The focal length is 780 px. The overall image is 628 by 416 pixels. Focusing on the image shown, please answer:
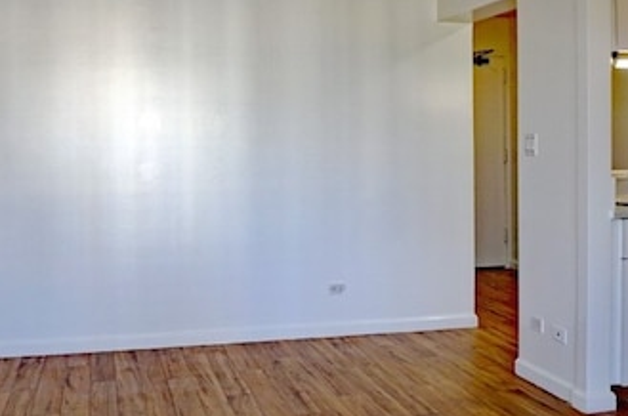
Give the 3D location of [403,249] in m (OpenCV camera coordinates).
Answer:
(0.60, 0.27, 5.30)

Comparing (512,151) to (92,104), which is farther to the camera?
(512,151)

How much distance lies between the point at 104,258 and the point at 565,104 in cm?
282

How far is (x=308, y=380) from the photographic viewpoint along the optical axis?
425 centimetres

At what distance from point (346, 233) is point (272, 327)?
30.5 inches

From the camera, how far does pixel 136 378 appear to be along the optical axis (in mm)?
4281

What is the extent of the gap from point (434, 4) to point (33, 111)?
2.69 m

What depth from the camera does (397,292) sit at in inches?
209

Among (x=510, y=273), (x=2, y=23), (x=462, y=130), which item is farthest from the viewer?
(x=510, y=273)

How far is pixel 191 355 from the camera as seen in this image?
4.74m

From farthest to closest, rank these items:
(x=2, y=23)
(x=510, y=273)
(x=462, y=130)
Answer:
1. (x=510, y=273)
2. (x=462, y=130)
3. (x=2, y=23)

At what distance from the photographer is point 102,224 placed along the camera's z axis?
478 cm

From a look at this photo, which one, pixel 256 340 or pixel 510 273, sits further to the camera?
pixel 510 273

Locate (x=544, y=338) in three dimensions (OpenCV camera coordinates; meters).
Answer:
(1.18, 0.67, 4.11)

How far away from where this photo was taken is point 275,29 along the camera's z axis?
4973 mm

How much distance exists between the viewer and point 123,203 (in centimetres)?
480

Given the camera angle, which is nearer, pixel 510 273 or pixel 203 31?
pixel 203 31

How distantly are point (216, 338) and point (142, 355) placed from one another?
49 cm

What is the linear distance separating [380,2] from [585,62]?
5.98ft

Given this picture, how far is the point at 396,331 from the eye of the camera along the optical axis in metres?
5.29

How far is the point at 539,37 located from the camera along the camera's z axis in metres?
4.01

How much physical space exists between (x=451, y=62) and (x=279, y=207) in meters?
1.54

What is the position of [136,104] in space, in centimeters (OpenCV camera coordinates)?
(-109, -64, 476)
